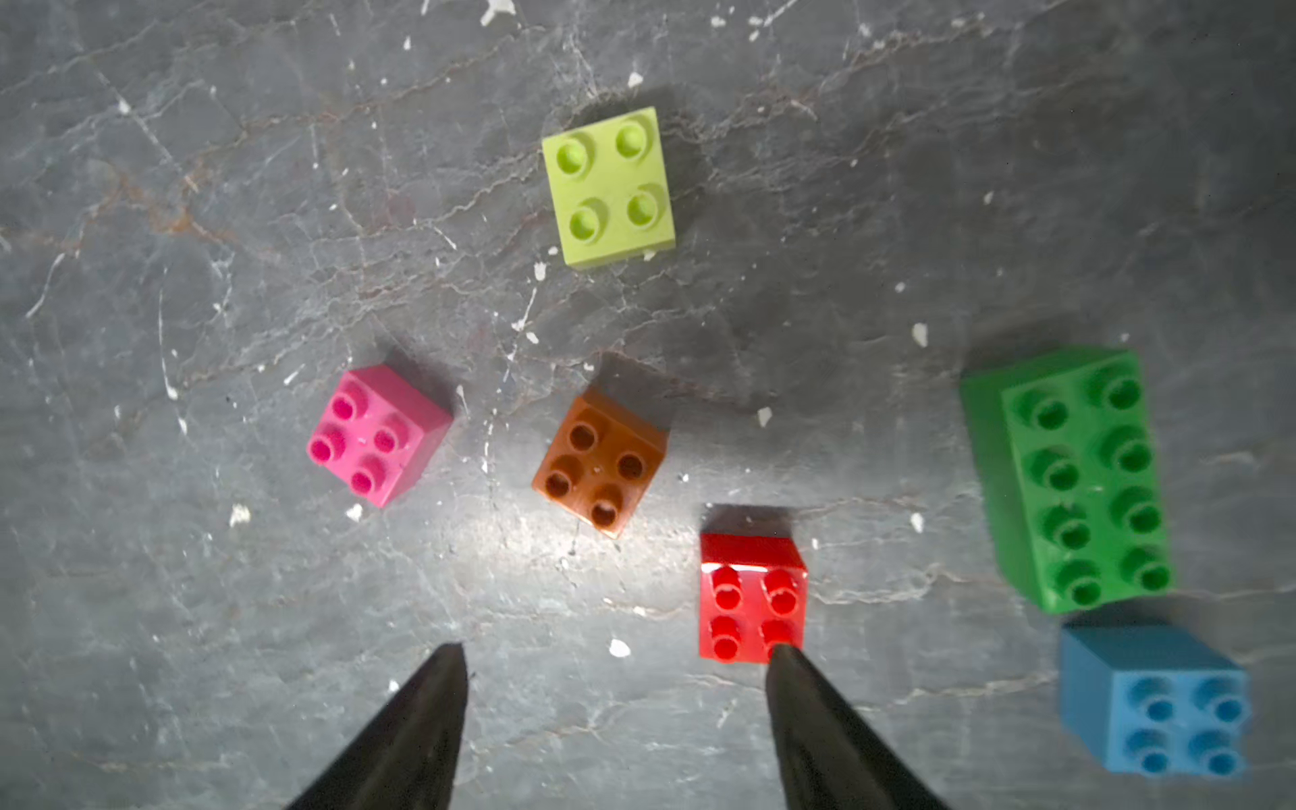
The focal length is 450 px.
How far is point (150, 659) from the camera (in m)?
0.205
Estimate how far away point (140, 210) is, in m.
0.164
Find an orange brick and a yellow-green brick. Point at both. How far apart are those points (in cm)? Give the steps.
Orange brick: pixel (600, 462), depth ≈ 13.9 cm
Yellow-green brick: pixel (607, 187), depth ≈ 12.3 cm
Gap across the image ≈ 7.1 cm
Depth gap = 13.9 − 12.3 = 1.6 cm
Straight-line distance = √(gap across the image² + depth gap²) = √(7.1² + 1.6²) = 7.3 cm
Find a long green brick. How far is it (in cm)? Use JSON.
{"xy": [1067, 478], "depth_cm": 12.1}
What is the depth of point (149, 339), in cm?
17.4
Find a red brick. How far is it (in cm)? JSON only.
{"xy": [752, 597], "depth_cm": 14.0}
